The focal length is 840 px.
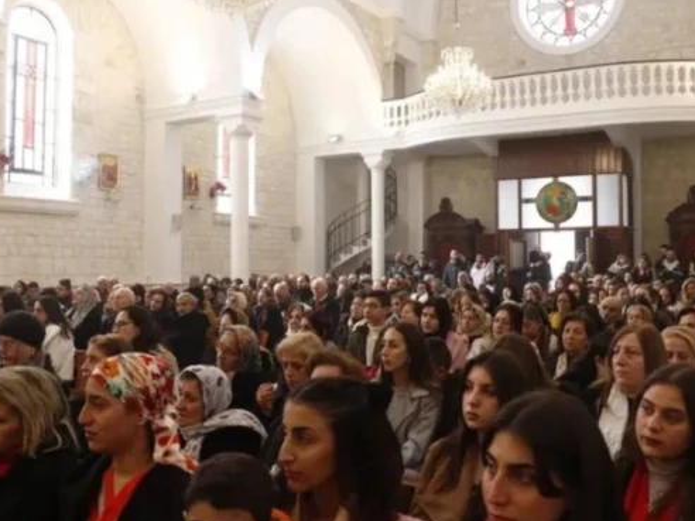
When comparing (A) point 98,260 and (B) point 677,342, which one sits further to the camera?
(A) point 98,260

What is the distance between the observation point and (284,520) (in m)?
2.10

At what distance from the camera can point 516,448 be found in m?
1.70

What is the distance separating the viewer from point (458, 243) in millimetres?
20752

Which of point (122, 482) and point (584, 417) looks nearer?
point (584, 417)

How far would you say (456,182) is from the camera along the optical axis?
21692 mm

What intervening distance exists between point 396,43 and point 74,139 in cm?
842

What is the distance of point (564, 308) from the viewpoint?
8.44m

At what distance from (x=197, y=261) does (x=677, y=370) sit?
16.1 meters

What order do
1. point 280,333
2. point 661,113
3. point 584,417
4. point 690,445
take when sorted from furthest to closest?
point 661,113, point 280,333, point 690,445, point 584,417

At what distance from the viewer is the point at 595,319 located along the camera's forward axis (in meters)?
6.31

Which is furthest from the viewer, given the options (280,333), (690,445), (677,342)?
(280,333)

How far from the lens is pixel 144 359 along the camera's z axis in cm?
270

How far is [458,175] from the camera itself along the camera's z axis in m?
21.7

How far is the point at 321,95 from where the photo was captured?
66.5 feet

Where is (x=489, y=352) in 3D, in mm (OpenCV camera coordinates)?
(546, 353, 3236)

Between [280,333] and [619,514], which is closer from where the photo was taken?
[619,514]

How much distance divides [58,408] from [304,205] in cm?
1829

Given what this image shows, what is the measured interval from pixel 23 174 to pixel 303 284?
18.9ft

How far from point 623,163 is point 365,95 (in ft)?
19.8

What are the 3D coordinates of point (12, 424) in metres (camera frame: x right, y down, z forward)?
(-1.12, 0.55, 2.79)

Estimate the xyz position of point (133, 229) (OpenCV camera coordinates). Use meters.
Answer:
(-4.34, -0.63, 16.91)

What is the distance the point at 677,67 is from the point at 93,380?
15.4 metres
